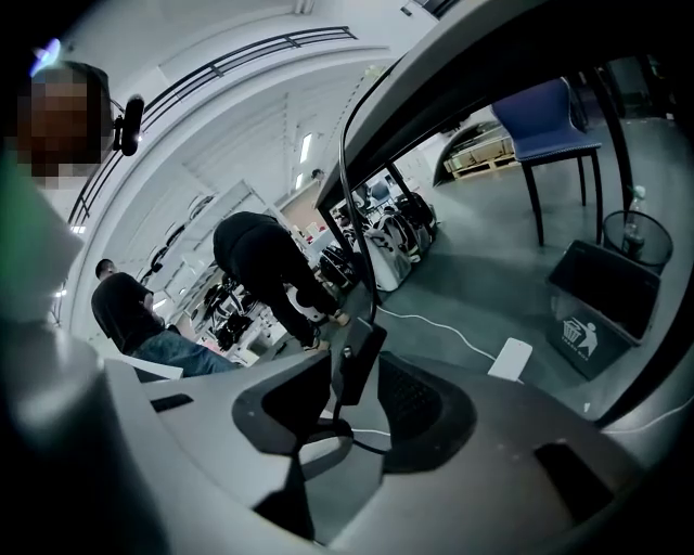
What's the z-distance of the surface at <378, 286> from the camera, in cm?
roughly 110.9 cm
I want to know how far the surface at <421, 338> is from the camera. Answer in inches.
roughly 27.5 in
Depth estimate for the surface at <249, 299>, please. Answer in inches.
roughly 66.7 in
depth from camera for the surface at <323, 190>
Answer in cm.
roughly 44.3 cm
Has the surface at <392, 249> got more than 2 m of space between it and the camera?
no
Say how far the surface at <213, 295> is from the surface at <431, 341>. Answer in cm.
roughly 215.7 cm
